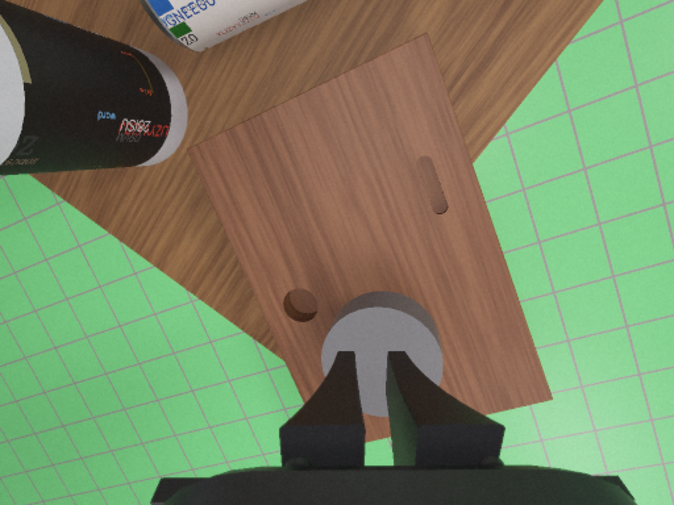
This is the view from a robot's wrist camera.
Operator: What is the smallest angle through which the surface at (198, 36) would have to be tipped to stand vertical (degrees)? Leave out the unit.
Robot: 15
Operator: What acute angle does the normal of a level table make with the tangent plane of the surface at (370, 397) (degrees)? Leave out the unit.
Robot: 90
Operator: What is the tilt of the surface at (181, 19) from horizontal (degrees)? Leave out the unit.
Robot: 53
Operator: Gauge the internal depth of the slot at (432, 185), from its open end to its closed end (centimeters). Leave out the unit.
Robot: 0.3
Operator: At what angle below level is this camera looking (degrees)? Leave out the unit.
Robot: 72
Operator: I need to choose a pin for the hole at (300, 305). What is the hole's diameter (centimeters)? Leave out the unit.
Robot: 1.8
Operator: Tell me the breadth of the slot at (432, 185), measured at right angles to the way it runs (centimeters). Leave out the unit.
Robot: 0.7
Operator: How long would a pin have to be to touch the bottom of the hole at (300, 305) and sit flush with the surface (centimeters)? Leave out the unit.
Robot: 1.1
